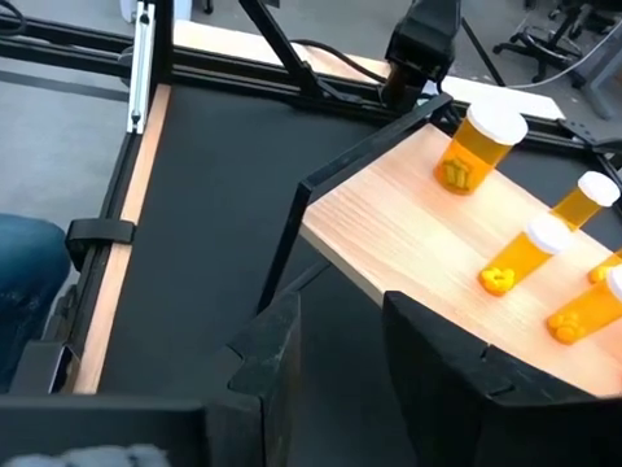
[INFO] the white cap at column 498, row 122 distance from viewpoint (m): 0.302
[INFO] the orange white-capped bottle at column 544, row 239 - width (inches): 0.9
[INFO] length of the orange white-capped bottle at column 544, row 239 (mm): 65
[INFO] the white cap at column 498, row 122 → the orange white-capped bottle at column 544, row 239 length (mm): 99
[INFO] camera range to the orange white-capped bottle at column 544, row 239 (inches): 9.8
